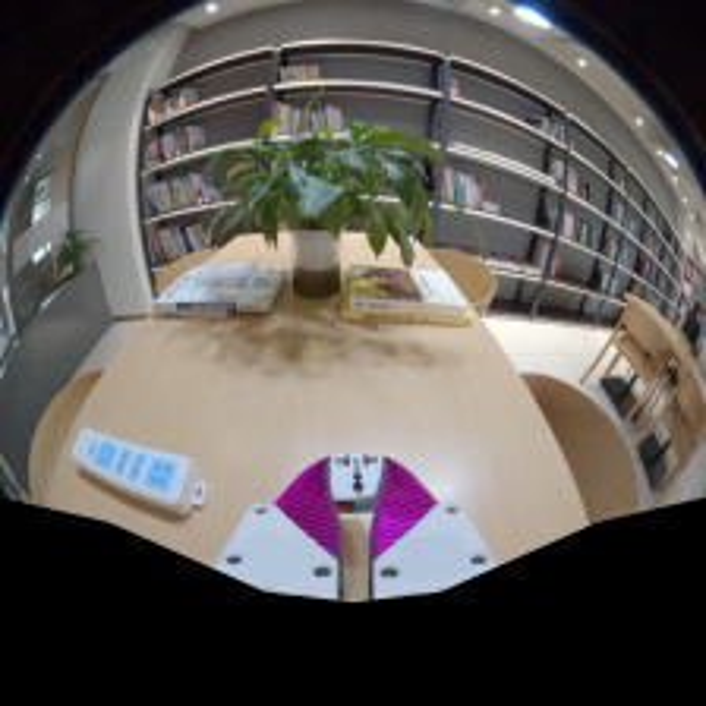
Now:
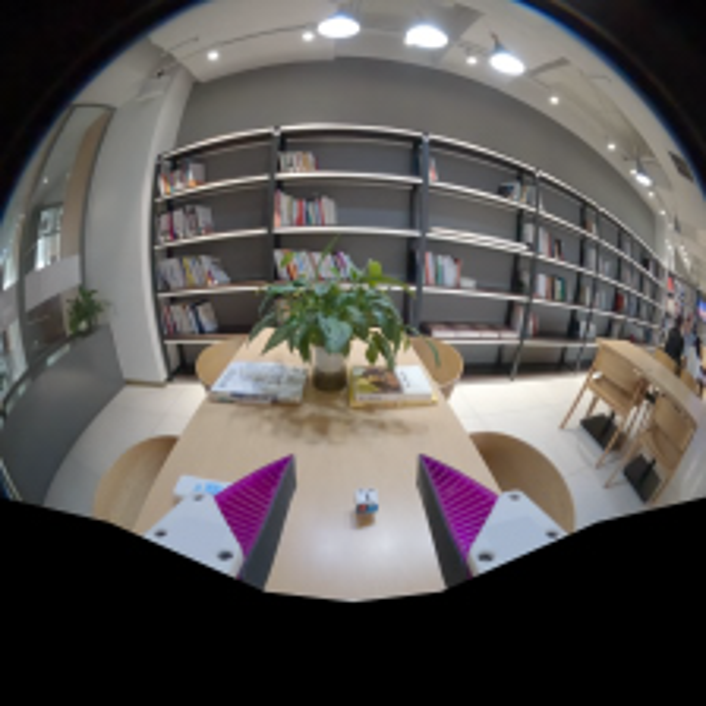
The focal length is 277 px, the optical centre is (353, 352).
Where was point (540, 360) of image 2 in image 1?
[560, 305]
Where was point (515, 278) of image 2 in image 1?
[540, 213]
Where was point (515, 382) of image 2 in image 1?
[534, 324]
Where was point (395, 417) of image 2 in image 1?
[411, 339]
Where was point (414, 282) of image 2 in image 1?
[431, 195]
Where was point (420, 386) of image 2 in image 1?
[449, 296]
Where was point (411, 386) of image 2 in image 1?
[435, 294]
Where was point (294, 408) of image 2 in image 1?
[258, 320]
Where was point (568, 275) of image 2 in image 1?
[595, 223]
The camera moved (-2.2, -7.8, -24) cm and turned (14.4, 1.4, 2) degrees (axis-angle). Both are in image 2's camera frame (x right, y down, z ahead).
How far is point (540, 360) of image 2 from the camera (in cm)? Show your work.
Match in image 1: (560, 305)
Lens distortion: too large to triangulate
Estimated depth ~ 262.8 cm
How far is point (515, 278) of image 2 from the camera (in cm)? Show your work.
Match in image 1: (540, 213)
Lens distortion: too large to triangulate
Estimated depth ~ 223.2 cm
